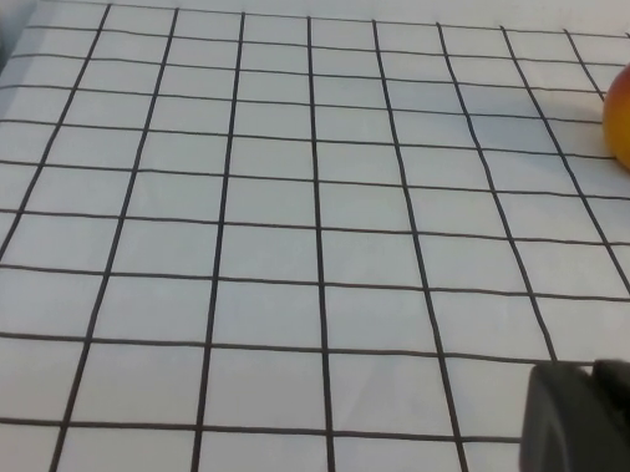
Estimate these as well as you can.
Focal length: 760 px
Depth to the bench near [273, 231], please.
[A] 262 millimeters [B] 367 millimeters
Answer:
[B]
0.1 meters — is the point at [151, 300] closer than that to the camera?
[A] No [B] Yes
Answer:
[A]
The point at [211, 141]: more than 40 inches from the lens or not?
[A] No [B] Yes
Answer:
[A]
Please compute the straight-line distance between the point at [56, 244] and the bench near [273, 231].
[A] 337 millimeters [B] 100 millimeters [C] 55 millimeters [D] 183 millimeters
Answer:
[B]
